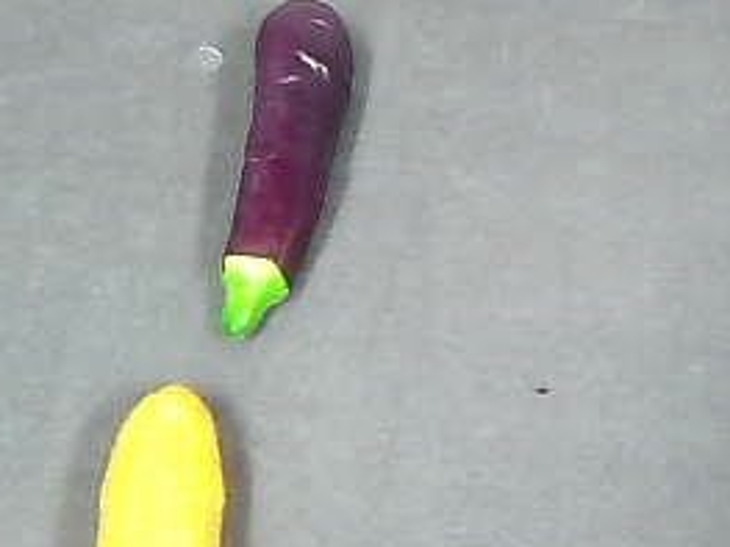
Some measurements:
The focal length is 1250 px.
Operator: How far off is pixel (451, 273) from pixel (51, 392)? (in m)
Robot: 0.167
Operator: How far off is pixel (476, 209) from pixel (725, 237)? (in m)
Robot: 0.113
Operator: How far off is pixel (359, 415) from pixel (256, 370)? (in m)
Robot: 0.045
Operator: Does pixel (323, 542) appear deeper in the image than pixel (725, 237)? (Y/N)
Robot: N
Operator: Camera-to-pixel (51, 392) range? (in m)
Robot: 0.493
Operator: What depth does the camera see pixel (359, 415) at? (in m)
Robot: 0.493
